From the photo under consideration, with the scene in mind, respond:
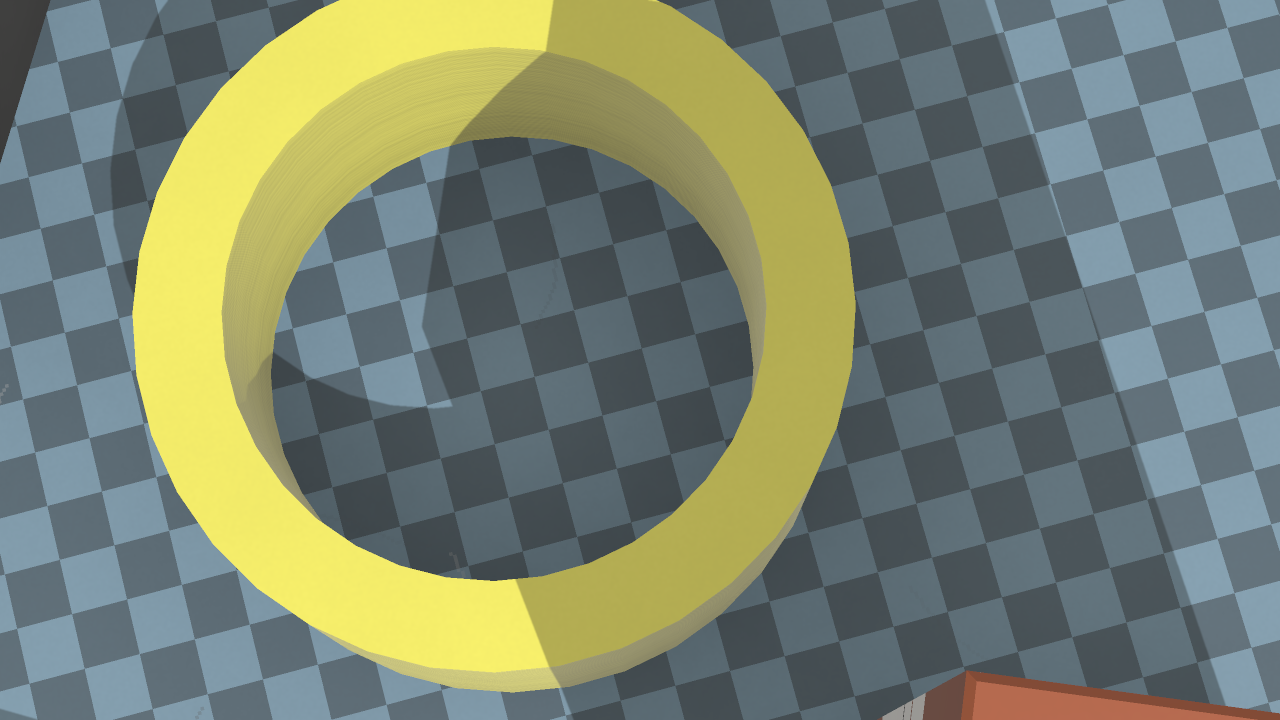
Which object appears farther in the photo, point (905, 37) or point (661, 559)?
point (905, 37)

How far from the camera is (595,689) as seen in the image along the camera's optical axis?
1.322 feet

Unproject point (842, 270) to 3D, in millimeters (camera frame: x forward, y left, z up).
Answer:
(366, -28, 13)

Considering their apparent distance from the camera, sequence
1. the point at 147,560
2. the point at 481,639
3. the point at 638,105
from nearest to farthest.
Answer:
the point at 481,639
the point at 638,105
the point at 147,560

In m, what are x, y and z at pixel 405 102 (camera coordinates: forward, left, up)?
(0.389, 0.035, 0.038)

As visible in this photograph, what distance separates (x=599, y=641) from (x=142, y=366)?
7.4cm

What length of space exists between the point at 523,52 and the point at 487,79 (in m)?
0.015

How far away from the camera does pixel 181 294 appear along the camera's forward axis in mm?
365

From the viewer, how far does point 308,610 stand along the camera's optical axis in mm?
357

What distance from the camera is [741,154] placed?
369mm

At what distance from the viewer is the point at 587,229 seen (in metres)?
0.416

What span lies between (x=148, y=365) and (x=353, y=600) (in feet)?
0.144

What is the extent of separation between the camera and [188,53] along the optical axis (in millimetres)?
422

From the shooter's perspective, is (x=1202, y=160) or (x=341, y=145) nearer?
(x=341, y=145)

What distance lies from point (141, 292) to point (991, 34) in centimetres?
14.5

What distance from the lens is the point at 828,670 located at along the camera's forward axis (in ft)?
1.323

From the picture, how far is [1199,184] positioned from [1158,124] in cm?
1.2

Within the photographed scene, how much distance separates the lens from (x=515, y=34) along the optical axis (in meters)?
0.372

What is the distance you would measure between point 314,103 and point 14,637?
10.0cm

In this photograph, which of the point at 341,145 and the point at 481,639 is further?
the point at 341,145

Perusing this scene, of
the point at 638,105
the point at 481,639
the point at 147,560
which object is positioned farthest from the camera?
the point at 147,560

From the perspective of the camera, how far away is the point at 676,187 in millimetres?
409

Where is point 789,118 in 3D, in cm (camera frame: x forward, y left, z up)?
(37.0, -2.1, 3.4)
